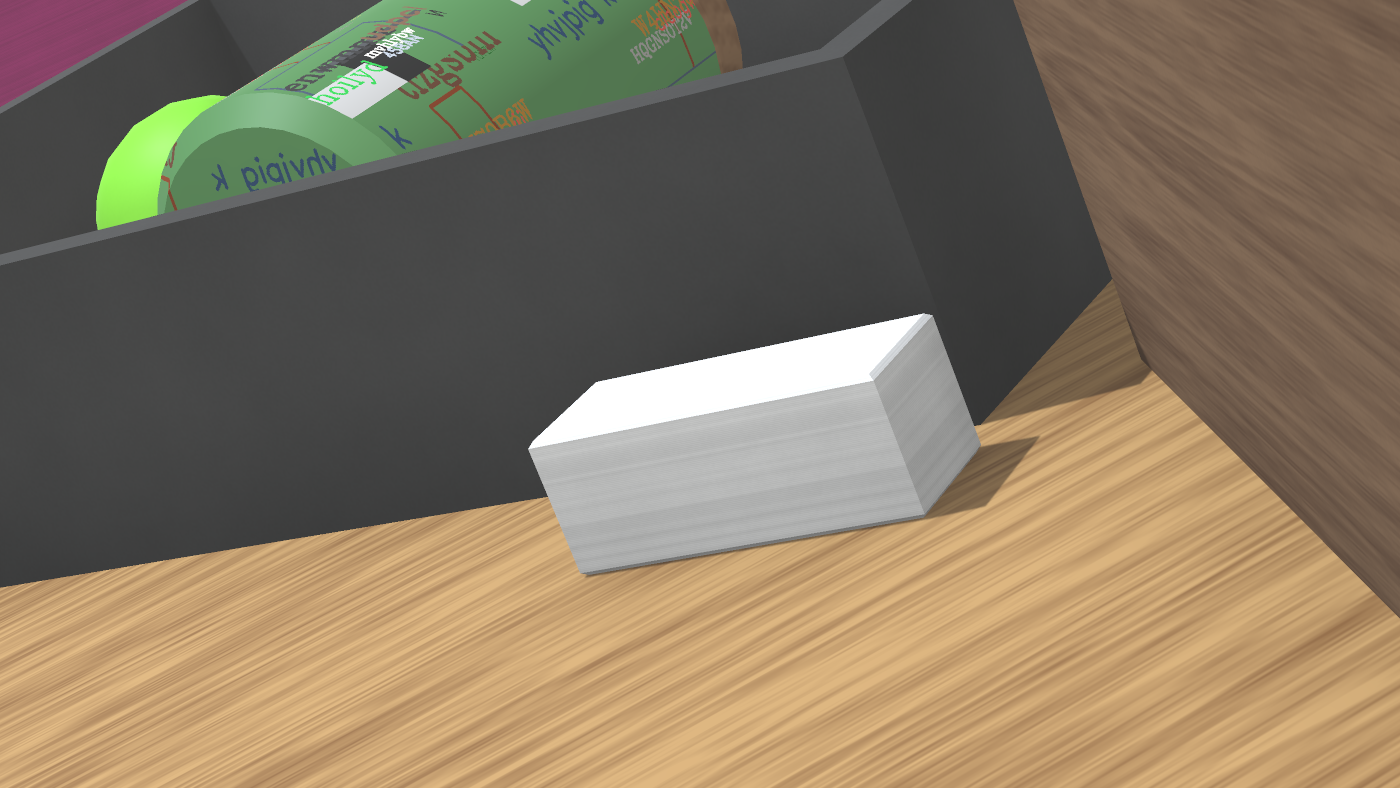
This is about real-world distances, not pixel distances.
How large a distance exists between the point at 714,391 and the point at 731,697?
79 millimetres

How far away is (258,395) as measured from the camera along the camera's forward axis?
2.256ft

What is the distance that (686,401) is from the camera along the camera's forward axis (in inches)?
23.07

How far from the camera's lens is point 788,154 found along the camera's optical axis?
0.597 metres

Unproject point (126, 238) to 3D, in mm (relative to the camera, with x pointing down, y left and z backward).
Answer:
(-33, 122, -686)

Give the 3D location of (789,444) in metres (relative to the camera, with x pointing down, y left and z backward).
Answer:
(0.009, -0.016, -0.573)

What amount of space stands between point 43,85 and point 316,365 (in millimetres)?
328

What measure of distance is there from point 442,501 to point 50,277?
103mm

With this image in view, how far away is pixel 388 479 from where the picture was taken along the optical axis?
0.680 meters

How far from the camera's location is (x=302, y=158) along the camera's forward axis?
28.24 inches

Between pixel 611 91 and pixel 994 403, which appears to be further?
pixel 611 91

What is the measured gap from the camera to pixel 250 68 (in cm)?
103.2

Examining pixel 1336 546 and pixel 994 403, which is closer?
pixel 1336 546

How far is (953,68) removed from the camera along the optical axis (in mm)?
616

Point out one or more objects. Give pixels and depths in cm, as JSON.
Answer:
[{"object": "block", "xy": [758, 447], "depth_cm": 57.6}]

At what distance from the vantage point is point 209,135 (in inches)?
28.67

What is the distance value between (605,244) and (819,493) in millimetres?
80

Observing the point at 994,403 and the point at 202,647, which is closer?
the point at 994,403
